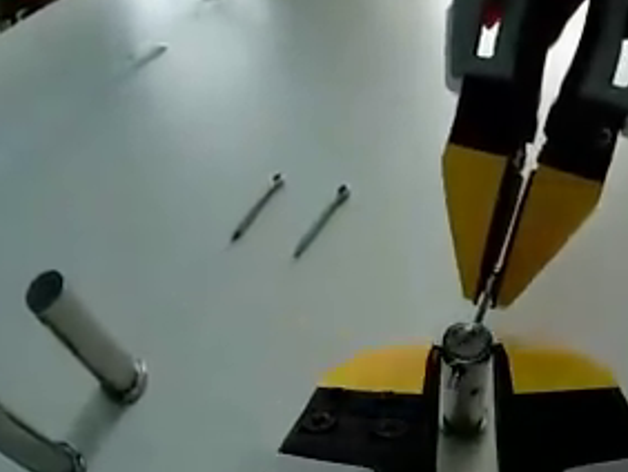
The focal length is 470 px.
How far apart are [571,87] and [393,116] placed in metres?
0.200

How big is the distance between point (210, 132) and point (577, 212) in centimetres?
27.6

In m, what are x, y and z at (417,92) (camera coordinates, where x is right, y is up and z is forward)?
(0.075, 0.106, 0.333)

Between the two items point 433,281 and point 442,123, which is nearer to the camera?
point 433,281

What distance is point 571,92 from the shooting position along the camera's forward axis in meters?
0.118

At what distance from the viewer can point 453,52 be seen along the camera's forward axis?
5.42 inches

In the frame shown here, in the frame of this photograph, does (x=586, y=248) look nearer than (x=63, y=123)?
Yes

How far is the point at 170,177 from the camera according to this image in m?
0.307

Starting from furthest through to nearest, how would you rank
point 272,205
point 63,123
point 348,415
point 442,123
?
point 63,123 > point 442,123 > point 272,205 > point 348,415

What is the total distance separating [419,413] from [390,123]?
25.1cm

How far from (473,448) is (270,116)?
0.262 m

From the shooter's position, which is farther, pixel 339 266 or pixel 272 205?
pixel 272 205

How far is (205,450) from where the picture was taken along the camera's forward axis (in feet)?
0.576

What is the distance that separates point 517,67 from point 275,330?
14.9 cm

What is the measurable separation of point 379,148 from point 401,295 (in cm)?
11.5

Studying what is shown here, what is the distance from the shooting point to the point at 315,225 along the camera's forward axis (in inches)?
9.86

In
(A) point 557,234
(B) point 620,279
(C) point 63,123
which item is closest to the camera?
(A) point 557,234

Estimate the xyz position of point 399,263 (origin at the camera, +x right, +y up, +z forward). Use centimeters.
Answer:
(4.0, -1.3, 22.4)

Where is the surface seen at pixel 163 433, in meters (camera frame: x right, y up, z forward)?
(-0.069, -0.084, 0.183)

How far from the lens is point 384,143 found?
0.293 metres

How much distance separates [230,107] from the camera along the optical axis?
14.13 inches

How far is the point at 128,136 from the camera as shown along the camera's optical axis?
1.164 feet

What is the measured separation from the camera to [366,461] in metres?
0.072
